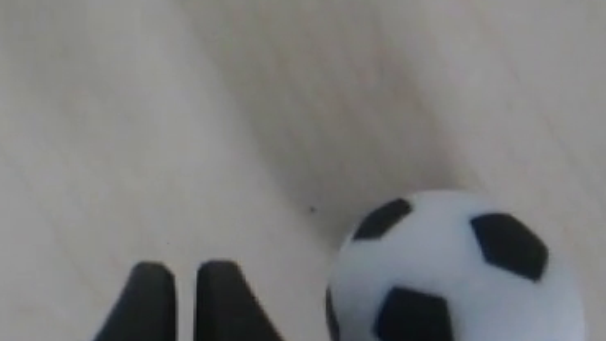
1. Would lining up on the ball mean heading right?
Yep
